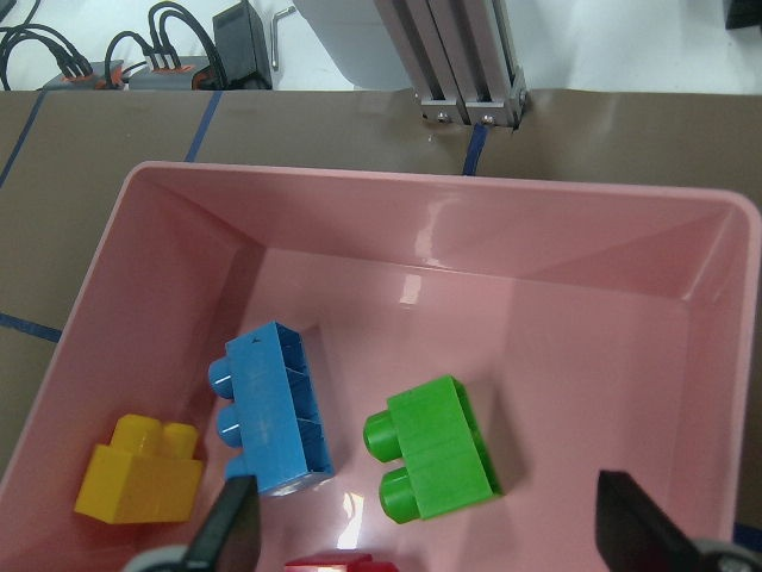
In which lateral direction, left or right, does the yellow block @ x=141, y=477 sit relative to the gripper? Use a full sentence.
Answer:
In this image, the yellow block @ x=141, y=477 sits on the gripper's left.
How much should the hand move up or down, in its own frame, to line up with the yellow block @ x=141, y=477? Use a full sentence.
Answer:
The up/down move of the end effector in its own frame that lines it up with the yellow block @ x=141, y=477 is 6.7 centimetres down.
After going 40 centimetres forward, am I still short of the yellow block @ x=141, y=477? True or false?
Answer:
False
